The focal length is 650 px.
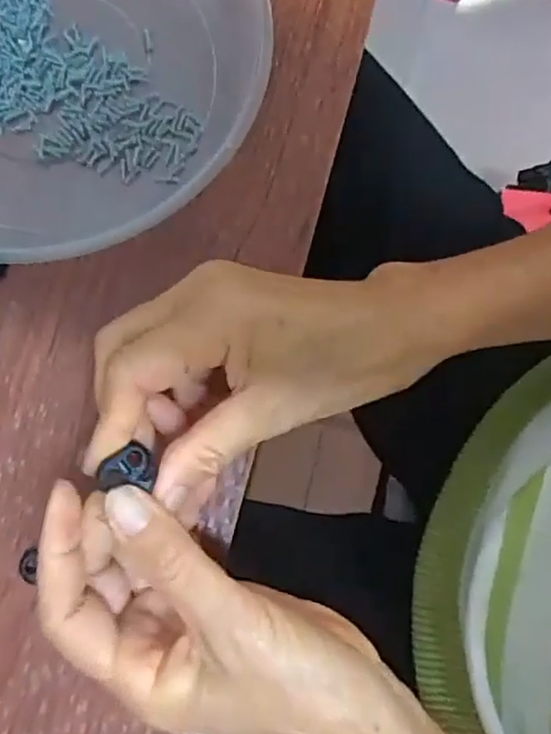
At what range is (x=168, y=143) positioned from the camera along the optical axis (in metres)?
0.33

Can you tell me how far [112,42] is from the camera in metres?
0.33

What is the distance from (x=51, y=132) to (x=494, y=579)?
1.010 feet

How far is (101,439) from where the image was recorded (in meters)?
0.24

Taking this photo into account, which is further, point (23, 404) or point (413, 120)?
point (413, 120)

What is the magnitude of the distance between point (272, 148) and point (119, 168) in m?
0.08

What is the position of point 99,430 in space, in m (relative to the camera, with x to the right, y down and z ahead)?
(-0.066, 0.023, 0.240)

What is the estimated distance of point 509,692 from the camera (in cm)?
30.8

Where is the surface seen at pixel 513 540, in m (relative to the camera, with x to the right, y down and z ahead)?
(0.107, 0.077, 0.326)

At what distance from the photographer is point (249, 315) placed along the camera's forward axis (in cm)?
22.8

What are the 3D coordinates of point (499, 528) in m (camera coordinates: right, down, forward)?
(0.103, 0.073, 0.331)

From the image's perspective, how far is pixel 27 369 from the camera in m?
0.31

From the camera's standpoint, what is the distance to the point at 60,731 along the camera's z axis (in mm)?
292

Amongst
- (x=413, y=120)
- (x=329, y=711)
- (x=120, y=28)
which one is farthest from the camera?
(x=413, y=120)

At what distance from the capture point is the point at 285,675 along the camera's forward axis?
0.23 metres

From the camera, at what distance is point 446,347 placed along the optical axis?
25.9cm

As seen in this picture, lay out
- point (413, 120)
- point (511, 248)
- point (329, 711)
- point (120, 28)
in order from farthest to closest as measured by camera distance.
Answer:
1. point (413, 120)
2. point (120, 28)
3. point (511, 248)
4. point (329, 711)

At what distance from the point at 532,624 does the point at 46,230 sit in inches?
11.35

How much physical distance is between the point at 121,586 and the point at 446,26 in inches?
40.60

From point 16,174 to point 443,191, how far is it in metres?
0.28

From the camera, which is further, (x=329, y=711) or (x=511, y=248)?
(x=511, y=248)

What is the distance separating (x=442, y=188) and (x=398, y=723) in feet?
1.03
